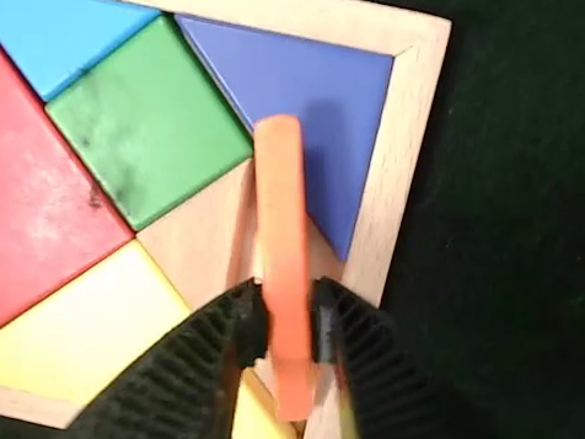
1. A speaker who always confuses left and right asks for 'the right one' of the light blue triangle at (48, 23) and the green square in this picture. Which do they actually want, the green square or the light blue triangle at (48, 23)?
the light blue triangle
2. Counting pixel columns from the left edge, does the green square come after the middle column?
no
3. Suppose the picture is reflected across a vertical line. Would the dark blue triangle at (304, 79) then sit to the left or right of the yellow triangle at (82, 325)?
left
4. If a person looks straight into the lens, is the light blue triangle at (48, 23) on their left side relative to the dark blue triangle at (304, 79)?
no
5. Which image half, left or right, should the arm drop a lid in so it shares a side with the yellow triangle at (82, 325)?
left
